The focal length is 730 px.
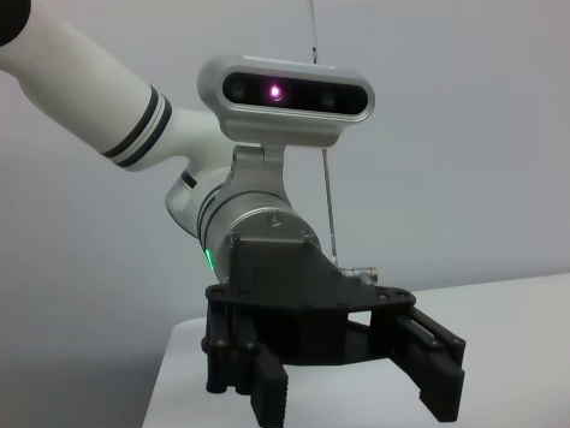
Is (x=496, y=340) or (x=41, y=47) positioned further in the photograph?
(x=496, y=340)

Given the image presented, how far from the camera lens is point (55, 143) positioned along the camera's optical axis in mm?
781

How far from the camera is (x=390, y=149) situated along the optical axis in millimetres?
819

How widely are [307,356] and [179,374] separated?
32.0 cm

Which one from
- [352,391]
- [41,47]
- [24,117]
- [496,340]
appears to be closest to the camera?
[41,47]

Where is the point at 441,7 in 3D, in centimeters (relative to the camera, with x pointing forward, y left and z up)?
(79.8, -17.1, 22.5)

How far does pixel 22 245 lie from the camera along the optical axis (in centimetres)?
79.5

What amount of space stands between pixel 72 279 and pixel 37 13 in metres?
0.395

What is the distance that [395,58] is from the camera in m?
0.804

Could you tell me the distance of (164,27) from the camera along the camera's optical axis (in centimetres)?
78.8

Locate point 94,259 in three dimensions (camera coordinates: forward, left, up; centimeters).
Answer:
(80.1, 20.7, -4.9)

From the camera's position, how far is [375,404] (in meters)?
0.528

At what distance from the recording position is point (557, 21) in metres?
0.805

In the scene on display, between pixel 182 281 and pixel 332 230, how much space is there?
17.9 centimetres

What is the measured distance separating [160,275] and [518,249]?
1.350 ft

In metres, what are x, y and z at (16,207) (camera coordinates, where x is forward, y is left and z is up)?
(0.789, 0.285, 0.007)

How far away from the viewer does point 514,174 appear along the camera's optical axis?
2.718ft

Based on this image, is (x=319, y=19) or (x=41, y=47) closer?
(x=41, y=47)

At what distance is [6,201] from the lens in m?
0.787

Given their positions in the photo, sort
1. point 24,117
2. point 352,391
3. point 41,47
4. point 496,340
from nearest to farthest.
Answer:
1. point 41,47
2. point 352,391
3. point 496,340
4. point 24,117

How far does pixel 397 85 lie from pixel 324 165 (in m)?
0.119
